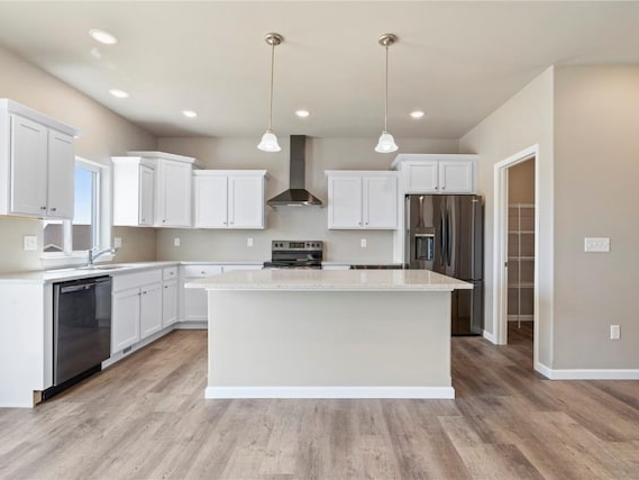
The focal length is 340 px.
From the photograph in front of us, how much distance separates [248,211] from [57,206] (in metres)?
2.27

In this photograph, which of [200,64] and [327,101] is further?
[327,101]

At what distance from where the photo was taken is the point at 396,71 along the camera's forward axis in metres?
3.00

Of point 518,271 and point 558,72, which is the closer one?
point 558,72

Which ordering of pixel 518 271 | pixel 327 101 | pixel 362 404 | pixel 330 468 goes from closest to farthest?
pixel 330 468 < pixel 362 404 < pixel 327 101 < pixel 518 271

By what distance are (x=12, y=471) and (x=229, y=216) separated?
3.44 m

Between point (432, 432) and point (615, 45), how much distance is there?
3.18 meters

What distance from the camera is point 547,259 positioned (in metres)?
2.92

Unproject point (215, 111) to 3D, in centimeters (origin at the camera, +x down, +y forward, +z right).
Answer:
(-153, 409, -124)

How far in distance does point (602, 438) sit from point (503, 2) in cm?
278

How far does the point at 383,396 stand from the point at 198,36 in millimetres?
3052

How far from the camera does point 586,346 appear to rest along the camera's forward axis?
112 inches

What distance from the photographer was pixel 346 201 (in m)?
4.81

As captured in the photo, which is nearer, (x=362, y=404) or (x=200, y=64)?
(x=362, y=404)

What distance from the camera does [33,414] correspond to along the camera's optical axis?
2.39m

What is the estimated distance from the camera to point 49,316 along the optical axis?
2556 millimetres

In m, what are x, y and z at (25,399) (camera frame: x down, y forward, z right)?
(1.14, 2.50, -2.10)

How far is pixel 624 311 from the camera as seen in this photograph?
2814 millimetres

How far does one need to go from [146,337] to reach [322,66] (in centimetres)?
340

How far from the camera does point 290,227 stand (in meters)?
5.16

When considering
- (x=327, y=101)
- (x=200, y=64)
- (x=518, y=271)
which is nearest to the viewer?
(x=200, y=64)

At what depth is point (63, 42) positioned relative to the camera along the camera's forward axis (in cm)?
269

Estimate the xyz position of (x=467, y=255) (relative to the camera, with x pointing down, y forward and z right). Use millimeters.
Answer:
(200, 4185, 1879)
